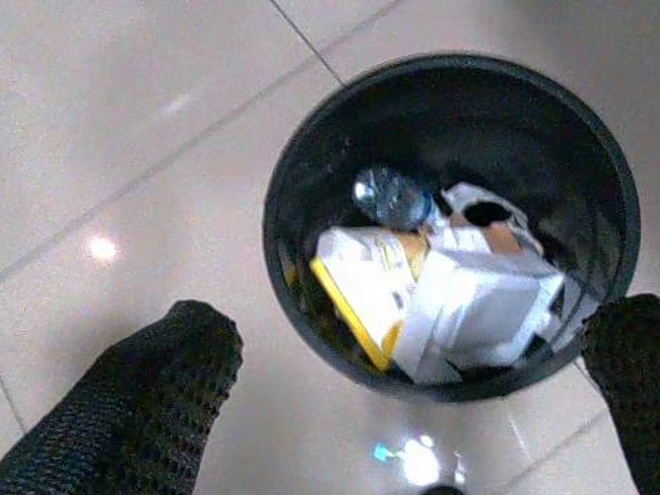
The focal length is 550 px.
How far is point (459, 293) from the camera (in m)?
0.418
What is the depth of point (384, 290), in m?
0.457
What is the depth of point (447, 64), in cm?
40.7
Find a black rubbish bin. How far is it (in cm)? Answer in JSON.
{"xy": [449, 118], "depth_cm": 47.1}
